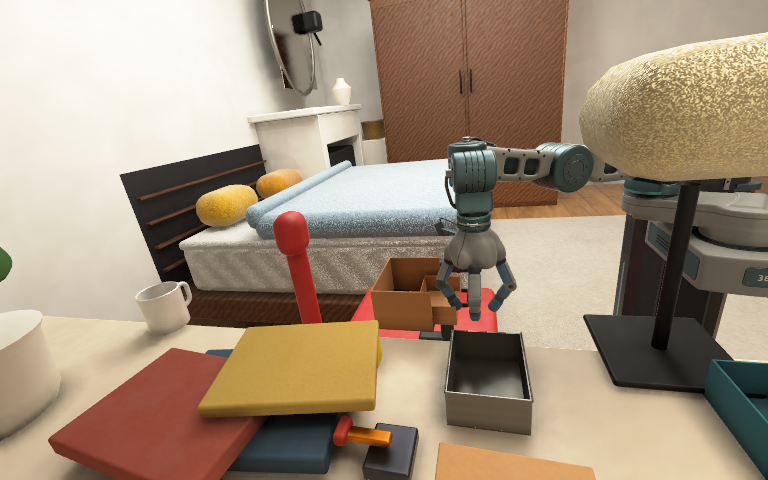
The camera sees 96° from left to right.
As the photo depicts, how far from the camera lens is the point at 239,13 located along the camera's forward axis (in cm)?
304.2

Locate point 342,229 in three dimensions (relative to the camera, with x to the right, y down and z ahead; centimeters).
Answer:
(-21.8, -5.5, 181.9)

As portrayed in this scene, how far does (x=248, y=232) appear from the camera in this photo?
2.18 meters

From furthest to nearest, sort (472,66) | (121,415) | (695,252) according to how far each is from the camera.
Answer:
(472,66), (695,252), (121,415)

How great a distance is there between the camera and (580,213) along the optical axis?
3.42 meters

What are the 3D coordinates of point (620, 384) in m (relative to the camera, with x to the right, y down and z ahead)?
(0.347, 0.212, 0.507)

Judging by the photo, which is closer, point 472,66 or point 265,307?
point 265,307

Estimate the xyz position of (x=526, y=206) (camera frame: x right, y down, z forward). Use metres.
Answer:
(1.580, -0.371, 3.832)

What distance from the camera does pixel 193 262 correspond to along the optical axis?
7.144ft

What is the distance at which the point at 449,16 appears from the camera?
10.910 feet

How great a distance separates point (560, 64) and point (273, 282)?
10.576 ft

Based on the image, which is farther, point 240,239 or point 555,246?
point 555,246

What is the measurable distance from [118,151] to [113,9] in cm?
81.7

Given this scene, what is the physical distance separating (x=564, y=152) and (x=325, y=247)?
1413 millimetres

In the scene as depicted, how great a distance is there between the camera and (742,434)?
0.41 m

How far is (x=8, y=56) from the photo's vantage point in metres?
1.55

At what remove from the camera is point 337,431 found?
446 mm

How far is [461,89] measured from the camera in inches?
137.61

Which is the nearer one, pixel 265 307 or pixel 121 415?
pixel 121 415

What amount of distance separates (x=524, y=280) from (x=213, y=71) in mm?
2828

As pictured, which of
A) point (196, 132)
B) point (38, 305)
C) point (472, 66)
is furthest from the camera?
point (472, 66)

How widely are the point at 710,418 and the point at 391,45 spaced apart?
3.83m

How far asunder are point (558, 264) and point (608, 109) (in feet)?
7.55
